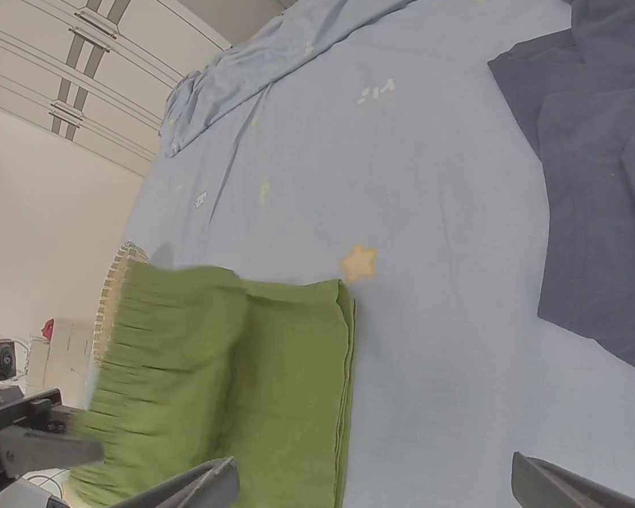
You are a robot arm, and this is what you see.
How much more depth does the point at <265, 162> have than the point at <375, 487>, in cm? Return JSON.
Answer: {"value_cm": 30.1}
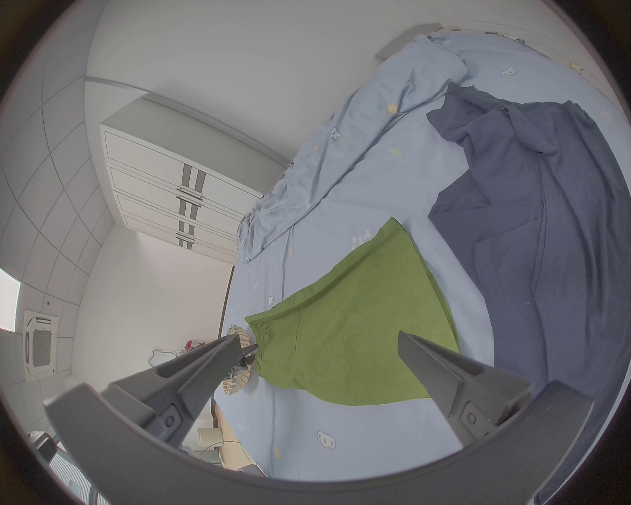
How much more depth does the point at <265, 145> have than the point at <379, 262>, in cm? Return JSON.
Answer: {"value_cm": 109.7}
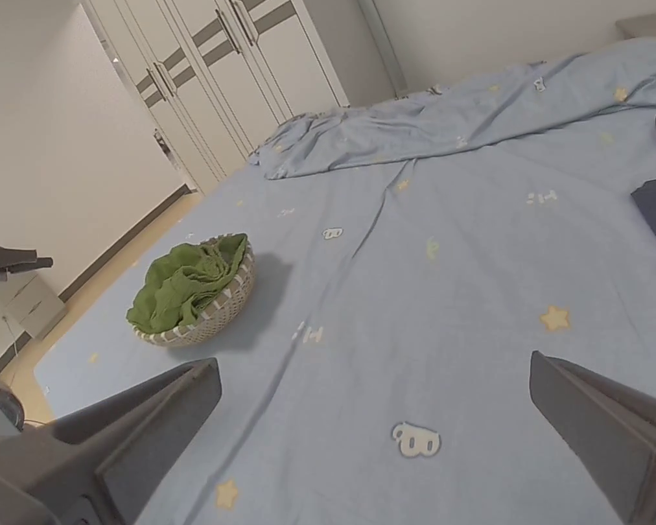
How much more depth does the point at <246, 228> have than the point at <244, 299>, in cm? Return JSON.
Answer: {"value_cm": 31.1}
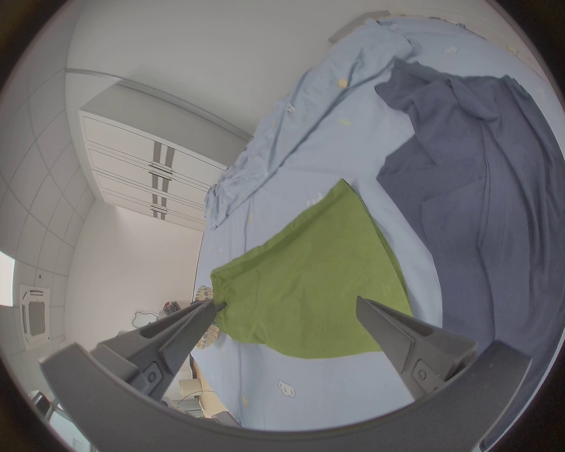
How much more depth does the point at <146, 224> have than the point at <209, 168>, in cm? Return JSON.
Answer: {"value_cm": 85.7}
